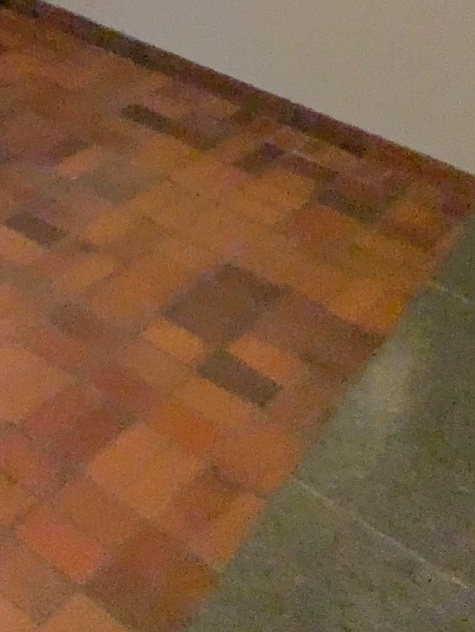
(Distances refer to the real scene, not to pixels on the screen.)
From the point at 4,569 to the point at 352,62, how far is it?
193cm

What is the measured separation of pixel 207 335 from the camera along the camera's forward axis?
252 cm

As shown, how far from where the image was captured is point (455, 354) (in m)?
2.31

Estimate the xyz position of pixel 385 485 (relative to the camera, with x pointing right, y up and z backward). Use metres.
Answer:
(0.28, -0.33, -2.00)

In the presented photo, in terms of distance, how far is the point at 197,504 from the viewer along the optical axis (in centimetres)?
213

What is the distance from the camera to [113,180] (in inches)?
119

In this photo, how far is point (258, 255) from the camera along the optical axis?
9.12ft

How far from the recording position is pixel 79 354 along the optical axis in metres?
2.44

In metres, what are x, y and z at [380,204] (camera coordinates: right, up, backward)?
(0.43, 0.33, -3.00)

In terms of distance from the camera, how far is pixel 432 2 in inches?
113

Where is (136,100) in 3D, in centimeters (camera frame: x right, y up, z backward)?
(-35, 74, -340)

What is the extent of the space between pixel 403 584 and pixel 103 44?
2529 millimetres

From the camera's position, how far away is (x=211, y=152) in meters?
3.17

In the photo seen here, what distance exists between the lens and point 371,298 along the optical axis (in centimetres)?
267
